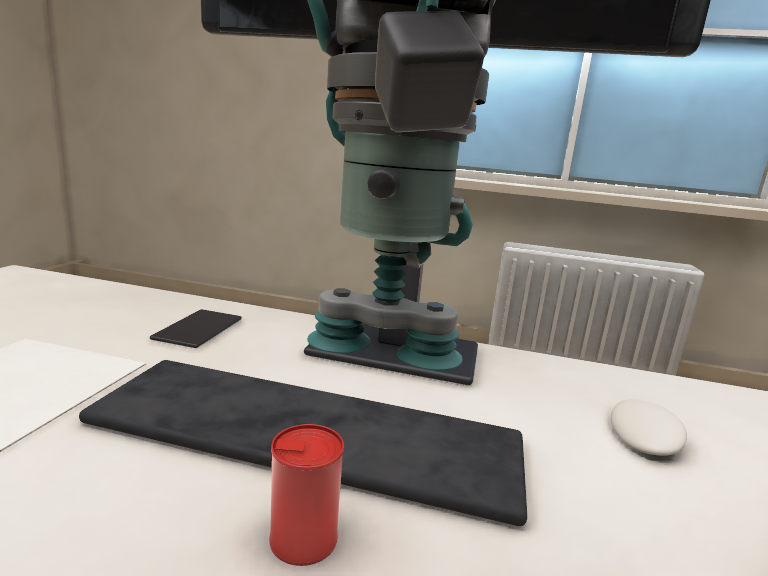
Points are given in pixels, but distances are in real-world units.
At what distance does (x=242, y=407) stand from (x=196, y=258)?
111.32 inches

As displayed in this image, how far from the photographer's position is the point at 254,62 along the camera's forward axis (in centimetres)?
278.6

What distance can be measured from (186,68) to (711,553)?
10.591 feet

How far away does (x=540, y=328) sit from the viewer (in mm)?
2457

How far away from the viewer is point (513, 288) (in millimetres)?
2435

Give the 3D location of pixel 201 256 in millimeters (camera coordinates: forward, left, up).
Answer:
(3204, 1192, 206)

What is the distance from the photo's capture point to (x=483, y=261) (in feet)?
9.136

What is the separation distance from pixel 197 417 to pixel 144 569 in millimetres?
199

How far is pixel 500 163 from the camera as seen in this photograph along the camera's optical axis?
256.7 centimetres

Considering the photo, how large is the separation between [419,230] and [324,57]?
2792mm

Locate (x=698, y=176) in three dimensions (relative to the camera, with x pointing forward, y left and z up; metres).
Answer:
(2.373, -1.522, 0.540)

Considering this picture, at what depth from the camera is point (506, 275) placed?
7.958ft

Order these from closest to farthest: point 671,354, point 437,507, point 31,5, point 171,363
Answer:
point 437,507, point 171,363, point 671,354, point 31,5

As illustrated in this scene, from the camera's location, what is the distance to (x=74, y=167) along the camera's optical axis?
127.86 inches

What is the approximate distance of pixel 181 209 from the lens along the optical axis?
10.320ft

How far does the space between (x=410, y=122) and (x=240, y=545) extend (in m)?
0.427

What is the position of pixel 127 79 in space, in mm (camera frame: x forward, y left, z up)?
(2993, 1566, 1273)

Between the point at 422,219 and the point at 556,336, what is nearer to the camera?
the point at 422,219

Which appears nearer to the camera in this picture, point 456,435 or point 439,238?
point 439,238

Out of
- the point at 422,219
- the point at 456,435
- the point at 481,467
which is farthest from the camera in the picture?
the point at 456,435

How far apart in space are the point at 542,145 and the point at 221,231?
6.491 feet

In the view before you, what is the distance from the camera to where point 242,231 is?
3.087 m

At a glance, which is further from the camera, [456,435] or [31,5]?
[31,5]
